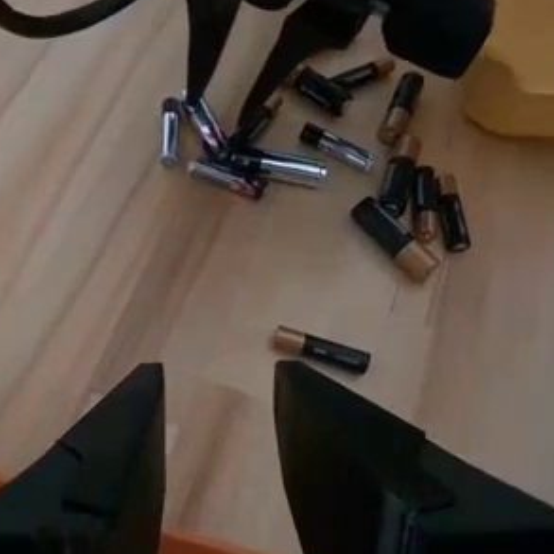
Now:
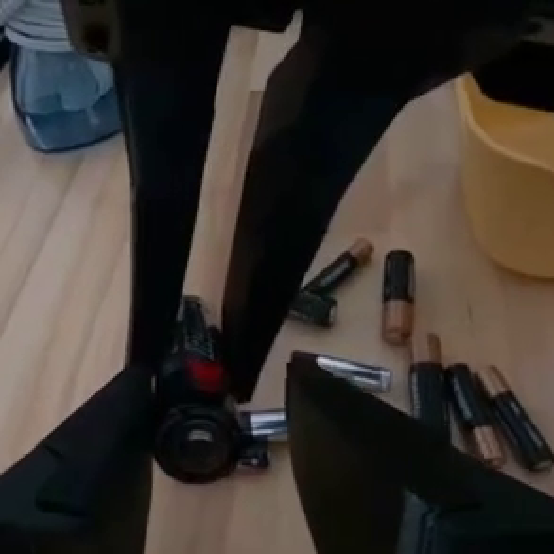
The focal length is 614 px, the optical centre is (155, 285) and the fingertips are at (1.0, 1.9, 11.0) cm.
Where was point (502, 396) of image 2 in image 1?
[450, 196]
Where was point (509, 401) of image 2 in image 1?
[454, 201]
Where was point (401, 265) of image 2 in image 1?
[412, 84]
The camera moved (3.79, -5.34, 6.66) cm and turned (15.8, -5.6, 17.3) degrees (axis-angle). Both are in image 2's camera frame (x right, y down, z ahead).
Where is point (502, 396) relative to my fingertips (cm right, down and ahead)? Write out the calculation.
Same point in image 1: (450, 196)
Lens distortion: small
Without the rotation = (450, 196) rotated by (-15.8, 5.6, -17.3) degrees = (503, 268)
Shift in y = 268 − 396 = -128 px
Pixels from centre = 268 − 285 = -17 px
Depth = (focal length × move down − pixels from centre × move ahead) ÷ shift = (614 × (-5.34) − (-17) × 6.66) ÷ (-128) = (-3278.76 − (-113.22)) ÷ (-128) = -3165.54 ÷ (-128) = 24.7 cm
Right of the camera = (x − centre x) × depth ÷ focal length = (502 − 155) × 24.7 ÷ 614 = 14.0 cm
Down from the camera = (y − centre y) × depth ÷ focal length = (396 − 285) × 24.7 ÷ 614 = 4.5 cm
From the fingertips = (right, down, depth) − fingertips = (14.0, 4.5, 24.7) − (1.0, 1.9, 11.0) = (13.0, 2.6, 13.7) cm
Between the fingers? no
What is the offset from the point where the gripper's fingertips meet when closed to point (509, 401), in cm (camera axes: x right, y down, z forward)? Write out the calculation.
Same point in image 1: (454, 201)
Lens distortion: small
Without the rotation = (454, 201) rotated by (-15.8, 5.6, -17.3) degrees = (510, 271)
Shift in y = 271 − 401 = -130 px
Pixels from centre = 271 − 285 = -14 px
Depth = (focal length × move down − pixels from centre × move ahead) ÷ shift = (614 × (-5.34) − (-14) × 6.66) ÷ (-130) = (-3278.76 − (-93.24)) ÷ (-130) = -3185.52 ÷ (-130) = 24.5 cm
Right of the camera ≈ 14.3 cm
Down from the camera ≈ 4.7 cm
From the fingertips = (right, down, depth) − fingertips = (14.3, 4.7, 24.5) − (1.0, 1.9, 11.0) = (13.3, 2.8, 13.5) cm
Between the fingers? no
